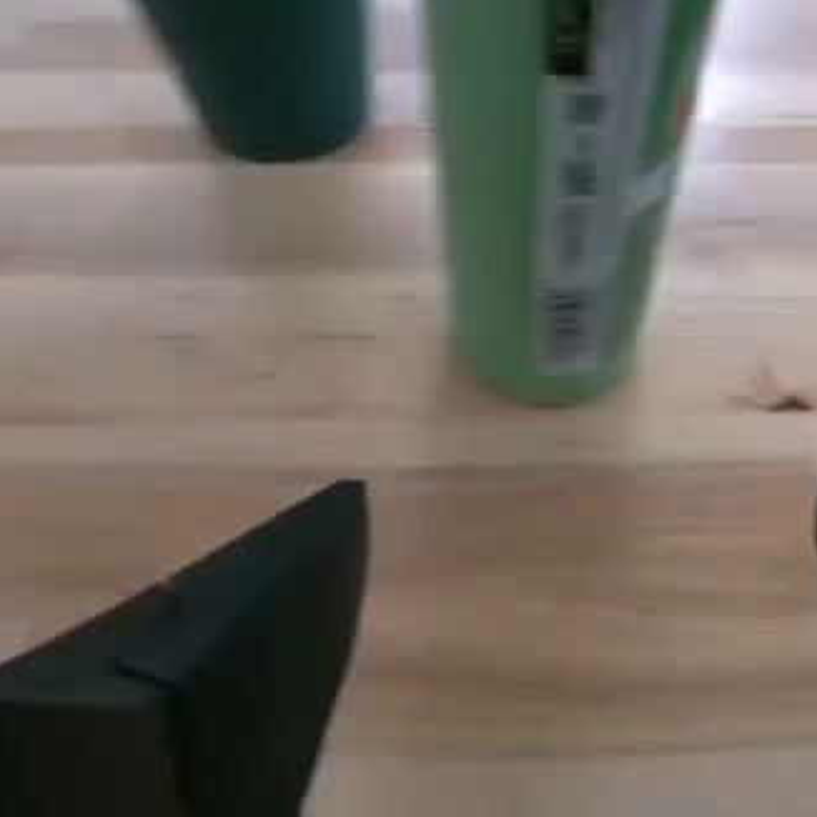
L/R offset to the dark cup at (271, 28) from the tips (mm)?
77 millimetres left, more or less.
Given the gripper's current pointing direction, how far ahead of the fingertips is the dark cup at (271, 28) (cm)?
That'd be 12.7 centimetres.
